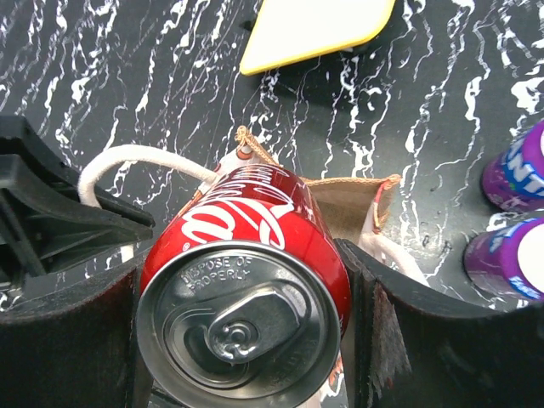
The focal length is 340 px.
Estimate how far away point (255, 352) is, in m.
0.089
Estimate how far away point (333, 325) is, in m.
0.094
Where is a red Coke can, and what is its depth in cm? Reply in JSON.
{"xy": [242, 316], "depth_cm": 8.7}
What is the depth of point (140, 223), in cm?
26.5
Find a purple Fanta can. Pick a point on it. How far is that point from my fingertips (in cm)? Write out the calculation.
Where the fingertips would meet: pixel (254, 244), depth ≈ 14.9 cm
Purple Fanta can: pixel (503, 259), depth ≈ 25.1 cm
Forward = object depth − fingertip depth = 25.1 − 14.9 = 10.2 cm
Right of the fingertips ≈ 18.4 cm
Down from the fingertips ≈ 2.3 cm
Distance = √(forward² + right² + down²) = √(10.2² + 18.4² + 2.3²) = 21.2 cm
